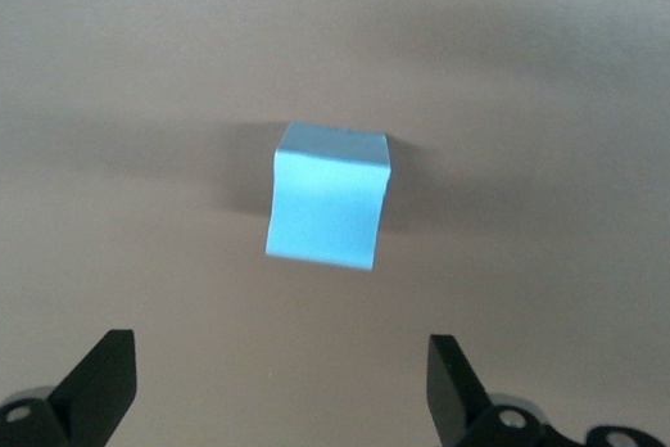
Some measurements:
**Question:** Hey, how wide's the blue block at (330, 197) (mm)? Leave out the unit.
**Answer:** 58

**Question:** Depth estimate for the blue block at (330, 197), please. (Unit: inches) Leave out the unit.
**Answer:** 10.3

